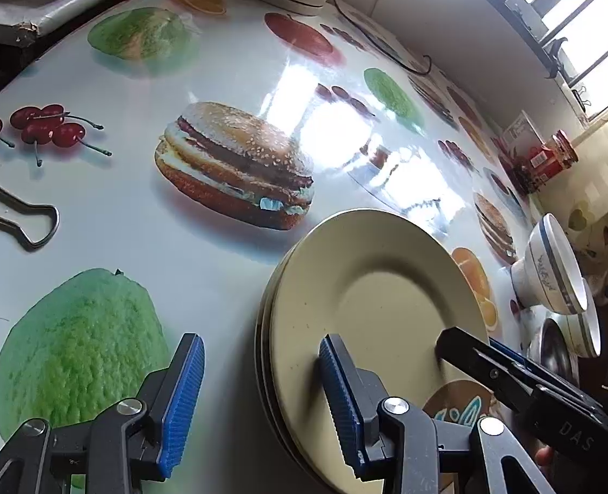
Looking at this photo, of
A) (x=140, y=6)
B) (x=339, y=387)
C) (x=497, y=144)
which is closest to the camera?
(x=339, y=387)

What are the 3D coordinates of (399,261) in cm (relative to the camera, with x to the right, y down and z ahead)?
(5.2, 0.8, 17.5)

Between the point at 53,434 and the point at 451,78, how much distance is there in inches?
31.23

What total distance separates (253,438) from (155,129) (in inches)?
6.43

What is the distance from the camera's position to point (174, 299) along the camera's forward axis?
13.1cm

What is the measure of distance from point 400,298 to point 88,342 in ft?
0.490

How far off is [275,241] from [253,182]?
37mm

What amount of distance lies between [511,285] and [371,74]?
0.280m

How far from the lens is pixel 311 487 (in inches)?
4.85

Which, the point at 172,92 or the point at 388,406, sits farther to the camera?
the point at 172,92

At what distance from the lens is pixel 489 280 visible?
283 millimetres

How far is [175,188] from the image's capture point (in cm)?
15.4

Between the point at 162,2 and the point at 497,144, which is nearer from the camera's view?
the point at 162,2

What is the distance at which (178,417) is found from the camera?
73 millimetres

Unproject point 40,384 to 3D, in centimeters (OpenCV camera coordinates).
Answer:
(-9.7, 5.2, 8.7)

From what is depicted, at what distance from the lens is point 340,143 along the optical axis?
0.788 feet

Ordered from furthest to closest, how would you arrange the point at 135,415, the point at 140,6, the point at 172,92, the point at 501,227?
the point at 501,227 > the point at 140,6 > the point at 172,92 > the point at 135,415

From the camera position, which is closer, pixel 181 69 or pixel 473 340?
pixel 473 340

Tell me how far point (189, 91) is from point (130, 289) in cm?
13.5

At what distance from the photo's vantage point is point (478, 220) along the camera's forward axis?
32.1 centimetres

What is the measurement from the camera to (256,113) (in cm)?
20.8

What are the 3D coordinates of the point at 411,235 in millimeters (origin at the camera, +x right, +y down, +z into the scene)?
(61, -7, 181)

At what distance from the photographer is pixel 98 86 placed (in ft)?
0.503
